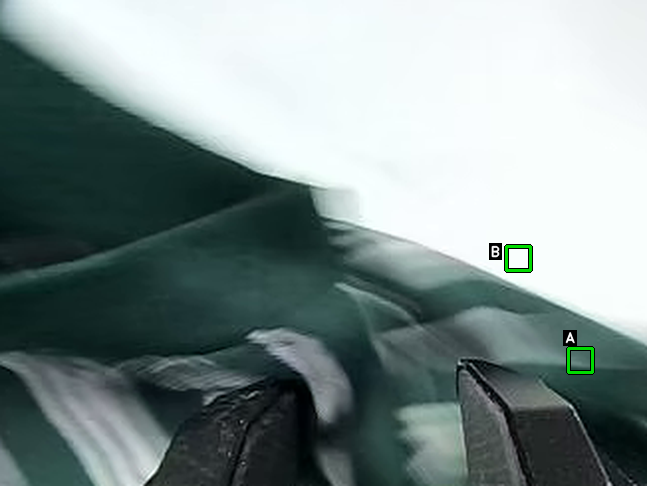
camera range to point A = 0.121 meters
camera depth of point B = 0.143 meters
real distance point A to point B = 0.030 meters
